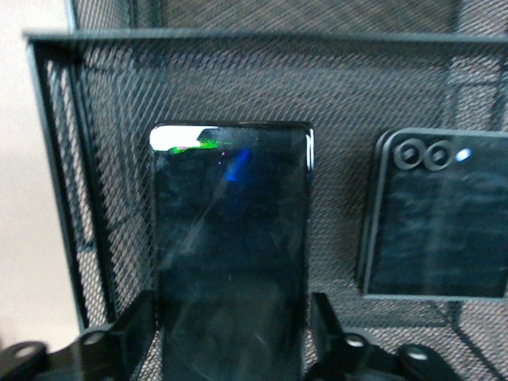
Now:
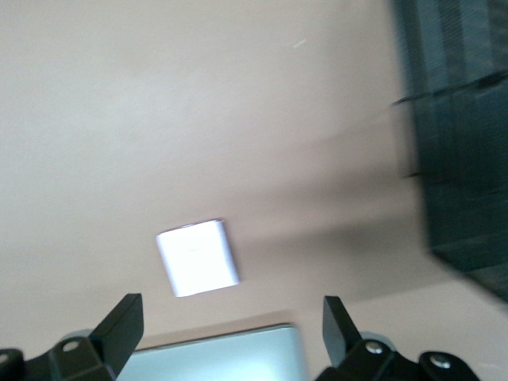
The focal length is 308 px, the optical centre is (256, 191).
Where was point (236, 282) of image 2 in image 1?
out of view
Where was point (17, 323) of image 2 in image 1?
out of view
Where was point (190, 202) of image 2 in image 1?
out of view
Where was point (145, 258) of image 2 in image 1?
out of view
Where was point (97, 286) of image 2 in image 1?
out of view
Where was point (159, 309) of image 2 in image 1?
out of view
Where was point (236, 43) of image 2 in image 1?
out of view
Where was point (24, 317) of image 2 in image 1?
out of view
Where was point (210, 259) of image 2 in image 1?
out of view
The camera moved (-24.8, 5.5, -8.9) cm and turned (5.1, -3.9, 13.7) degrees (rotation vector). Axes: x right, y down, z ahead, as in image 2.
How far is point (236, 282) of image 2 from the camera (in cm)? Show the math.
In image 1: out of view, so can't triangulate
Depth by eye ≈ 38.8 cm
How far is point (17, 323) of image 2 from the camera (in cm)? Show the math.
In image 1: out of view, so can't triangulate
Depth by eye ≈ 39.7 cm
